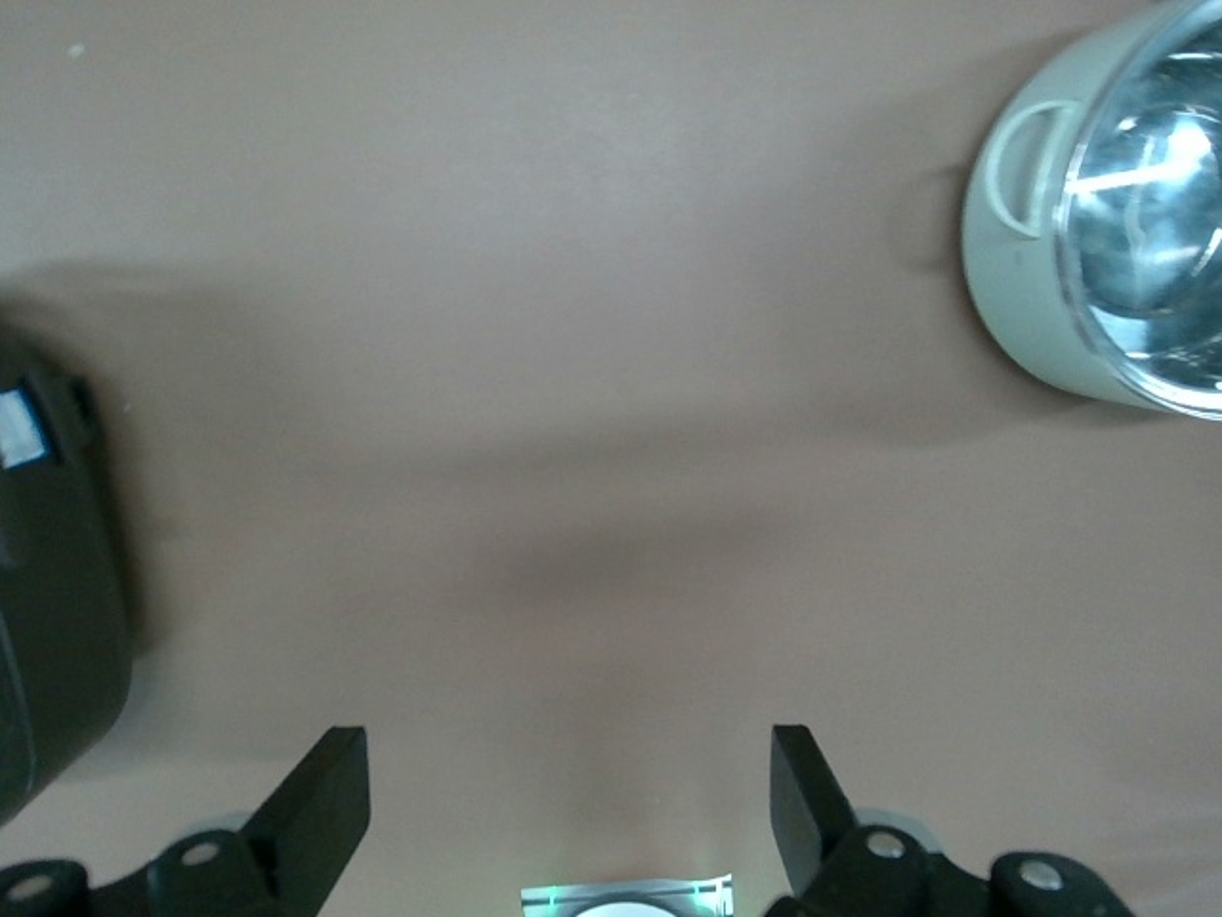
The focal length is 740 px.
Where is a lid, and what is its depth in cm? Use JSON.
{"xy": [1138, 228], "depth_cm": 49.5}
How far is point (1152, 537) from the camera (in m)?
0.592
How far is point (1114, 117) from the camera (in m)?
0.390
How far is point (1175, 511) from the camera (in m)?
0.586
